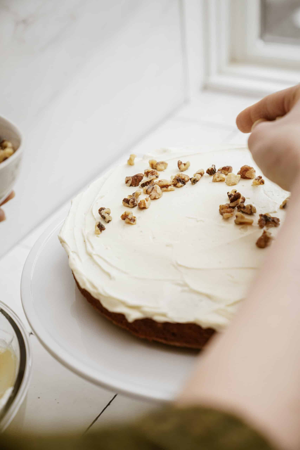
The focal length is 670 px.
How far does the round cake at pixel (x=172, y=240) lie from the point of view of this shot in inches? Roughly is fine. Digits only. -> 25
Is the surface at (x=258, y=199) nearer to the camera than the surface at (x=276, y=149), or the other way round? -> surface at (x=276, y=149)
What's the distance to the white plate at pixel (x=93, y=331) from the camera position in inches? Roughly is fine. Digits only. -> 23
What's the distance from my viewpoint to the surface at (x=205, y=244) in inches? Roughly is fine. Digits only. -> 24
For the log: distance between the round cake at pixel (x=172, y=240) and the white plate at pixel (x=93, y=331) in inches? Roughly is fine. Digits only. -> 4
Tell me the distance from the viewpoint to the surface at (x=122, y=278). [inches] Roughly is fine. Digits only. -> 24
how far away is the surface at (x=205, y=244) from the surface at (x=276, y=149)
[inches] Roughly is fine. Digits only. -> 5
